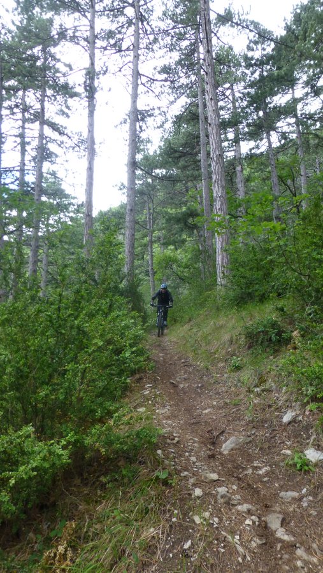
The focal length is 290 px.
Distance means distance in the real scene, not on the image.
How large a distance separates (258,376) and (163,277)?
74.5ft

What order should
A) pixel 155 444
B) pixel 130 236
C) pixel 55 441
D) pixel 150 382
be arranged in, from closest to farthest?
pixel 55 441 < pixel 155 444 < pixel 150 382 < pixel 130 236

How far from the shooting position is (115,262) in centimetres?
494

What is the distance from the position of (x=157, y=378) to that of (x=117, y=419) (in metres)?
2.79

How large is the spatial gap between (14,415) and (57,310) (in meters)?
0.92

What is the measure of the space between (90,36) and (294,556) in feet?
55.7

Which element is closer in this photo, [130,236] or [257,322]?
[257,322]

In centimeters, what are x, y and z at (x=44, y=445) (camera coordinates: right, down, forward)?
(-83, 113, 208)

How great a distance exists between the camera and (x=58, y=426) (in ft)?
7.86

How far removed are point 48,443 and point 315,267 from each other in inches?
147

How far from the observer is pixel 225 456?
284 centimetres

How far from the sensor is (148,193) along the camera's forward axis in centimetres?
2269

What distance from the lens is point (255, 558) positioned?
1813 millimetres

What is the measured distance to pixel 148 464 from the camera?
253 cm

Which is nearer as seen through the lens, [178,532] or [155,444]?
[178,532]

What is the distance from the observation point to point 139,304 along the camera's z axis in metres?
9.49

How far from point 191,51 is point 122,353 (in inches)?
559

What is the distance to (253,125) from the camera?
15891 mm

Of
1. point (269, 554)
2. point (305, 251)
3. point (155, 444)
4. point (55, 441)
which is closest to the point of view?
point (269, 554)

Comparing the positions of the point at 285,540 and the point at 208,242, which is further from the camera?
the point at 208,242

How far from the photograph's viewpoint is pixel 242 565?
1.76 m

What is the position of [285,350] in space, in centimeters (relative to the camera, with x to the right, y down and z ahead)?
(165, 85, 387)

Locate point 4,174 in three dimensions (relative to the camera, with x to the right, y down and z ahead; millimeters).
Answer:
(-7910, -5652, 14680)
